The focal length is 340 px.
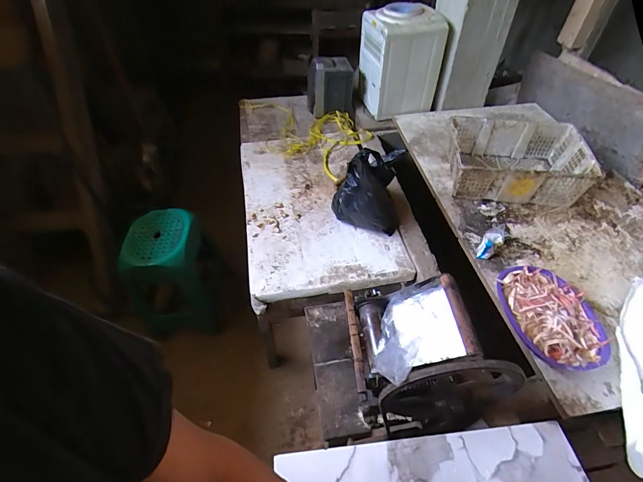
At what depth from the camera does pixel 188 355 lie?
1.480m

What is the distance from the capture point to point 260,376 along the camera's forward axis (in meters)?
1.454

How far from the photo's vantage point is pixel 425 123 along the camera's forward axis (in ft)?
5.431

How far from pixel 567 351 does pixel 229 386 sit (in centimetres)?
120.7

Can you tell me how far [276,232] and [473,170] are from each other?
0.724 m

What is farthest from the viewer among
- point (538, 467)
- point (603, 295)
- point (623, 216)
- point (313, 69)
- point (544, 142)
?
point (313, 69)

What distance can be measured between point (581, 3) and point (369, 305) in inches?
69.61

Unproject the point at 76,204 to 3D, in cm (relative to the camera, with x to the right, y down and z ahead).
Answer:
(-105.7, -15.8, 146.9)

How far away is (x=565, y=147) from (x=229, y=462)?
5.234 feet

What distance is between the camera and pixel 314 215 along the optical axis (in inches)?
50.78

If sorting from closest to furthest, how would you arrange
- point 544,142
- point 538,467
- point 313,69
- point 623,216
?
1. point 538,467
2. point 623,216
3. point 544,142
4. point 313,69

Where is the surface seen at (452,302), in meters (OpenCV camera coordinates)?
(0.250, 0.117, 0.650)

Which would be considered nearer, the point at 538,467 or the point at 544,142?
the point at 538,467

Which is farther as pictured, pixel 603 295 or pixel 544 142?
pixel 544 142

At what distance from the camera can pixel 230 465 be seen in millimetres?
334

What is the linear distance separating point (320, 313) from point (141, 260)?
0.700 meters

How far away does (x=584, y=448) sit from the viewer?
0.899m

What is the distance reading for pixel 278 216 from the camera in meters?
1.278

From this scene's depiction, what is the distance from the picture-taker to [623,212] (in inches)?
49.16

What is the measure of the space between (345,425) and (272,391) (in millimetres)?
704

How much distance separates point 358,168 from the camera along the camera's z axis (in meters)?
1.068

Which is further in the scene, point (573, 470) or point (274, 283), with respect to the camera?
point (274, 283)

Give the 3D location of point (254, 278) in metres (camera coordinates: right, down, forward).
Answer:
(-0.215, 0.120, 1.096)
